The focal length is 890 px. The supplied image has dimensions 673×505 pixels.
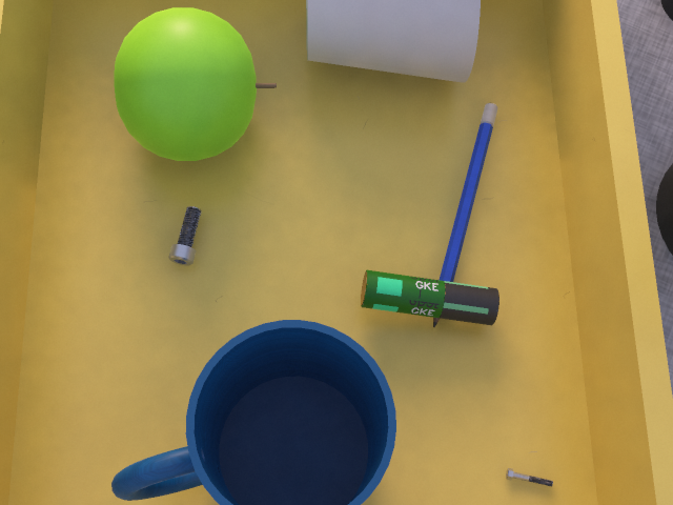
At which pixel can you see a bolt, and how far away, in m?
(527, 478), 0.418 m

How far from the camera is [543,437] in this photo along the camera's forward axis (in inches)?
16.84

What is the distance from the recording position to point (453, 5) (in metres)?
0.421

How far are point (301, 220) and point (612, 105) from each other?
16.2 centimetres

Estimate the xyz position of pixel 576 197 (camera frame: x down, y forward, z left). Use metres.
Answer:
(-0.028, 0.446, -0.121)

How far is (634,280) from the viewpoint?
37.8 cm

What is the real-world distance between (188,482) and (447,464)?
123 millimetres

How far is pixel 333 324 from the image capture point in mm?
441

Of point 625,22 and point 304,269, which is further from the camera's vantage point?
point 625,22

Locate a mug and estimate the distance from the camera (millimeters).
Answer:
(279,423), 421 millimeters

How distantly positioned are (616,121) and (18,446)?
12.43 inches

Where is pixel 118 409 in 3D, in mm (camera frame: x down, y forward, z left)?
(75, 424, 105)

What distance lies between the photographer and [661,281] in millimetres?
458

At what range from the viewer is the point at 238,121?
424 millimetres

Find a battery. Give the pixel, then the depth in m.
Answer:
(429,298), 0.421 m

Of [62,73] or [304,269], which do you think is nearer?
[304,269]

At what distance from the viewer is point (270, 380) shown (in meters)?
0.427

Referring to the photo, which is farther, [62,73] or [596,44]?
[62,73]

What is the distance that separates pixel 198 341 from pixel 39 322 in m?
0.079

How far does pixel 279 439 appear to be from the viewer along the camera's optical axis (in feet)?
1.374
